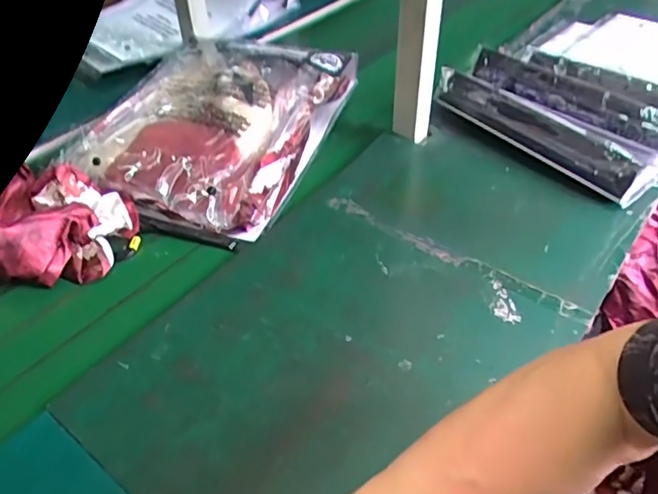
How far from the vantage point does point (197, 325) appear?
546mm

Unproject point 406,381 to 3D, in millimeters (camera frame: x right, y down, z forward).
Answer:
(70, 122, 494)

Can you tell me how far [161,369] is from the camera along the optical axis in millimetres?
506

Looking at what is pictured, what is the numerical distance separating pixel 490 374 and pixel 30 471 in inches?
15.61

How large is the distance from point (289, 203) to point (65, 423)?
1.161ft

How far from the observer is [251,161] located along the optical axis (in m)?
0.675

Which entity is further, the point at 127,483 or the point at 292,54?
the point at 292,54

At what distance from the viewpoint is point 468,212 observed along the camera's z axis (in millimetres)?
671

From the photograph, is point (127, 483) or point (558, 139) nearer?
point (127, 483)

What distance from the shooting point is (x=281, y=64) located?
0.823 metres

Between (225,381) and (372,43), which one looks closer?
(225,381)

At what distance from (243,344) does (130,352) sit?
0.108 m

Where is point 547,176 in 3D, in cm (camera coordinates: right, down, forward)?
(28.2, -9.0, 70.3)

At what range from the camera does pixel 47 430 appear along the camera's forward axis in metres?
0.465

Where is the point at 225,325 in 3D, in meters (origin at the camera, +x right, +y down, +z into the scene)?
(-0.103, 0.078, 0.544)

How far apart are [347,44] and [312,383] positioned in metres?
0.765

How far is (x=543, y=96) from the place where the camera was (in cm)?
78.0

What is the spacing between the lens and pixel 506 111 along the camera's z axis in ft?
2.413

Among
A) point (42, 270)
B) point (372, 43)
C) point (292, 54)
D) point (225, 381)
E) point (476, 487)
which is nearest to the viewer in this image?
point (476, 487)

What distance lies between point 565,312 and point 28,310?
0.593 meters

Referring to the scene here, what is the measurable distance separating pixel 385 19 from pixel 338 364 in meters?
0.642

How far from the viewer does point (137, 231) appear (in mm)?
637

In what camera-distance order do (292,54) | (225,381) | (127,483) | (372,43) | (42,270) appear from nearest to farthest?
(127,483) → (225,381) → (42,270) → (292,54) → (372,43)
